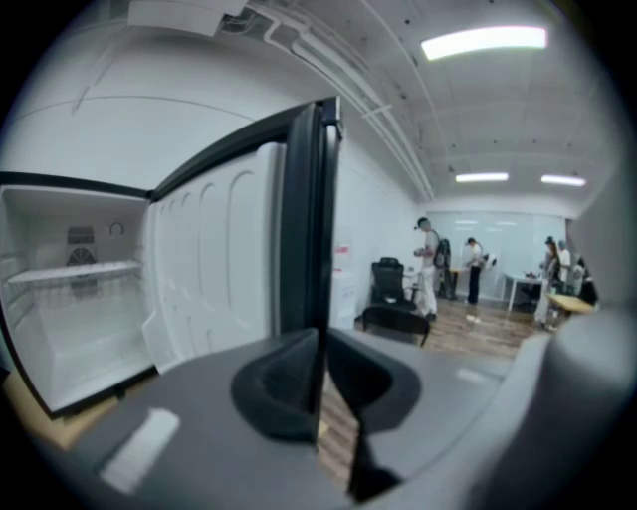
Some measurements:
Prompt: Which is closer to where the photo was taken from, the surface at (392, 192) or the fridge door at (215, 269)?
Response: The fridge door at (215, 269).

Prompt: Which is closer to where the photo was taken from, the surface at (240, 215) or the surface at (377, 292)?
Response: The surface at (240, 215).

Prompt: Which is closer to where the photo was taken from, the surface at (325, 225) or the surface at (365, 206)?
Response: The surface at (325, 225).

